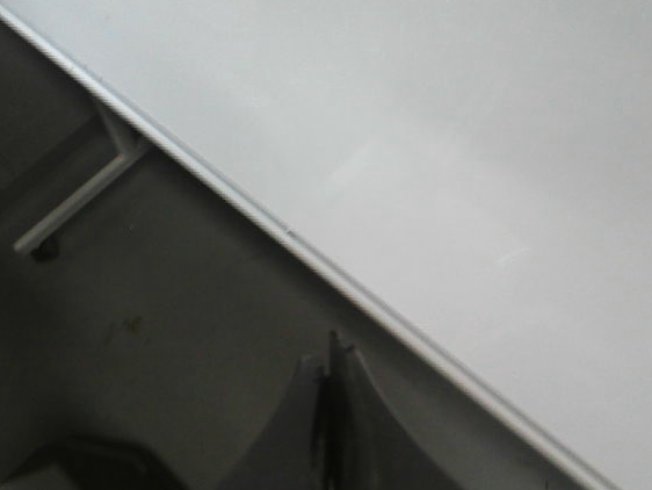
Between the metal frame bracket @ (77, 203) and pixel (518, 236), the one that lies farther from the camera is the metal frame bracket @ (77, 203).
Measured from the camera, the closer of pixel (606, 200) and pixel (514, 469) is pixel (606, 200).
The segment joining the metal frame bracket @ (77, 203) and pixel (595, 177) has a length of 1034 mm.
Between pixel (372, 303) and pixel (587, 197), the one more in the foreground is pixel (587, 197).
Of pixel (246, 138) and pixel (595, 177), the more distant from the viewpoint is pixel (246, 138).
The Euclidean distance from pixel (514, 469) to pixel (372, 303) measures 721 mm.
